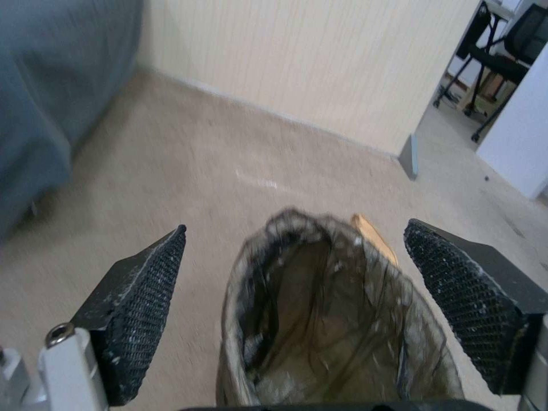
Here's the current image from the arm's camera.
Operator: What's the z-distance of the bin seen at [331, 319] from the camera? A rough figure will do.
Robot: Roughly 40 centimeters.
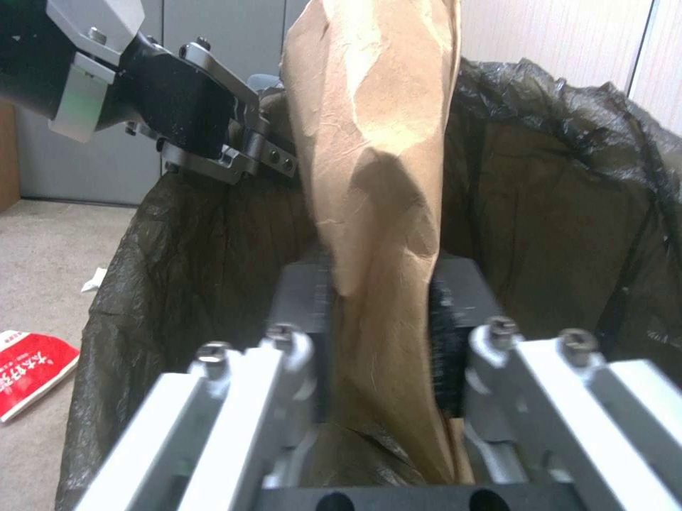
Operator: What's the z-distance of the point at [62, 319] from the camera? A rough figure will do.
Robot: Roughly 70 centimeters.
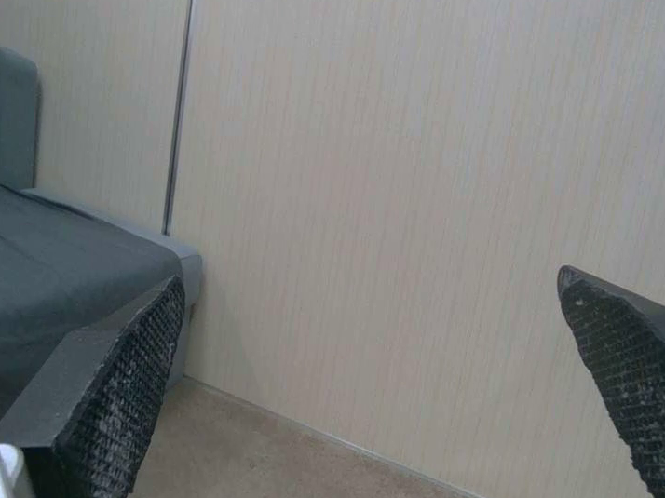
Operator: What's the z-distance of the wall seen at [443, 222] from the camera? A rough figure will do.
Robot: Roughly 99 centimeters.
